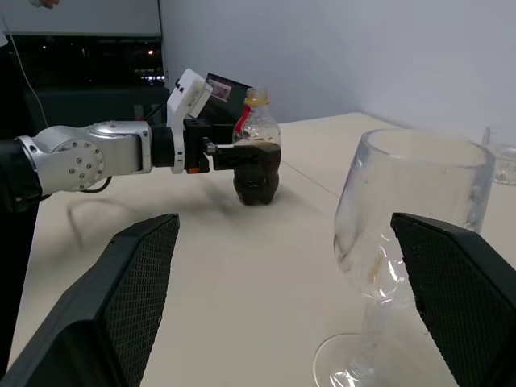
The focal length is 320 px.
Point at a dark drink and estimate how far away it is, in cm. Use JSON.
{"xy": [255, 183], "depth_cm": 40.8}
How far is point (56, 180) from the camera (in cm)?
30.8
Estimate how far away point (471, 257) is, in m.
0.07
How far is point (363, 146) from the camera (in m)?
0.17
